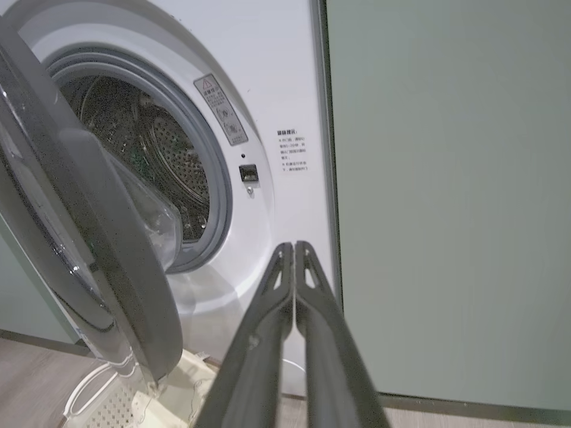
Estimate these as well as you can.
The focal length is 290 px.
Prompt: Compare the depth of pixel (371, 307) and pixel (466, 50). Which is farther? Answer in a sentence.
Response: From the camera's viewpoint, the farther of pixel (371, 307) and pixel (466, 50) is pixel (371, 307).

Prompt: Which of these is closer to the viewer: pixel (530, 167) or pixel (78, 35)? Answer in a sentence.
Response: Of pixel (530, 167) and pixel (78, 35), the camera is closer to pixel (530, 167).

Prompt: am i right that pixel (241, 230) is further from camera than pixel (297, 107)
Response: Yes

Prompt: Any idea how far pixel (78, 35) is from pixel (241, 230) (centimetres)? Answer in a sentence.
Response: A straight line from pixel (78, 35) to pixel (241, 230) would be 30.8 cm long.

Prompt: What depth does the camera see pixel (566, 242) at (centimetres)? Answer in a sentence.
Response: In camera coordinates, pixel (566, 242) has a depth of 29.9 cm.

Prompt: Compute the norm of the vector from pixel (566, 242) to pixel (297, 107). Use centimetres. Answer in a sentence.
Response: The direct distance between pixel (566, 242) and pixel (297, 107) works out to 32.9 cm.

